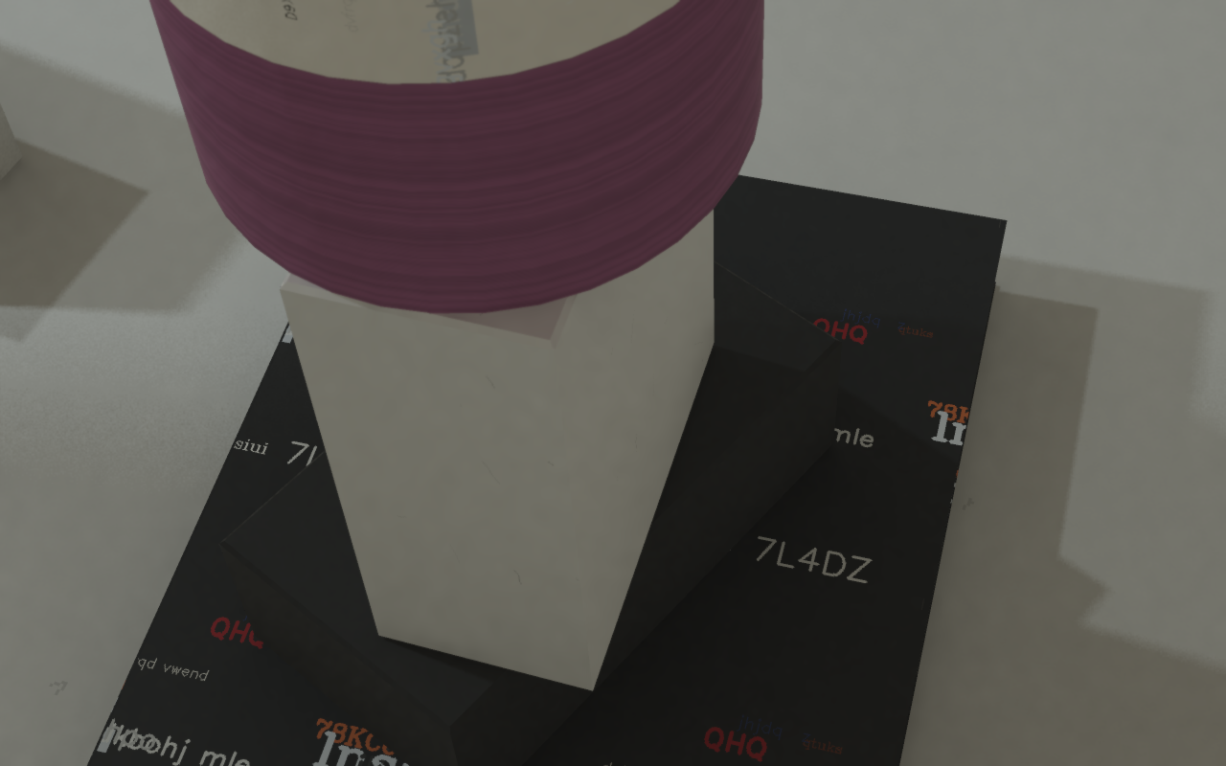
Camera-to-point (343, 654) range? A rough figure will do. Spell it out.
Thirty-three centimetres.
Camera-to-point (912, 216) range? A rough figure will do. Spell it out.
Forty-one centimetres.
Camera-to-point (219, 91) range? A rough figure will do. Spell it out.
Twenty-three centimetres.
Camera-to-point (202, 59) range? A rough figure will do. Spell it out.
Twenty-two centimetres.
